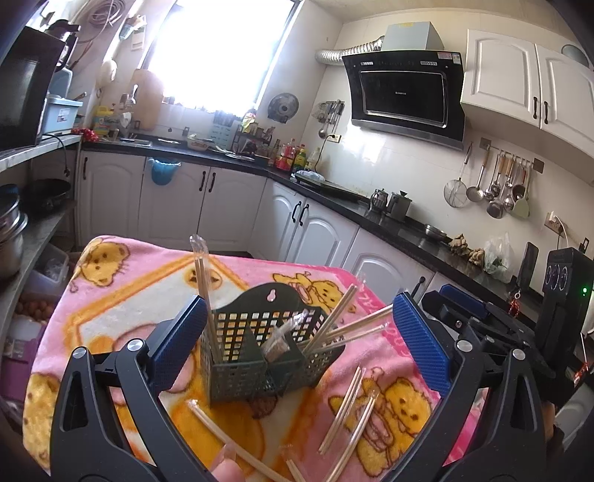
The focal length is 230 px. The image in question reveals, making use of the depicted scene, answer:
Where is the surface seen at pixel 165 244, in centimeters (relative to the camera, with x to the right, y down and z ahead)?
(-85.5, 5.1, 132.0)

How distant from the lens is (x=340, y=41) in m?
1.758

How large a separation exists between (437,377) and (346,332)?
0.223m

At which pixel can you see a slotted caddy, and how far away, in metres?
(260, 356), 0.231 metres

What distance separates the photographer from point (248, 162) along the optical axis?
1523mm

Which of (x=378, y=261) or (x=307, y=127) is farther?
(x=307, y=127)

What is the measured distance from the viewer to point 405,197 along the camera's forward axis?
1327 mm

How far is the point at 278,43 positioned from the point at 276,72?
375mm

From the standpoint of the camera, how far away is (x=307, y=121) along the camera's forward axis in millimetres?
2072

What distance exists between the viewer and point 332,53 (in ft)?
5.308

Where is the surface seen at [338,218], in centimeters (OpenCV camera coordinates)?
(19.7, -8.6, 106.5)

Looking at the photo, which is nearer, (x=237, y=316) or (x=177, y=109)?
(x=237, y=316)

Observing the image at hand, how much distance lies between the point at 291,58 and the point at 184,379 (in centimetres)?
239.0

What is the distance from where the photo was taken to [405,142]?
133.3cm

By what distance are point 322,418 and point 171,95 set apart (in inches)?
81.11

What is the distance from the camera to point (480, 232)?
3.131 ft

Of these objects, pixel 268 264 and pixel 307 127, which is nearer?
pixel 268 264

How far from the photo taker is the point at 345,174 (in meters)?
1.730
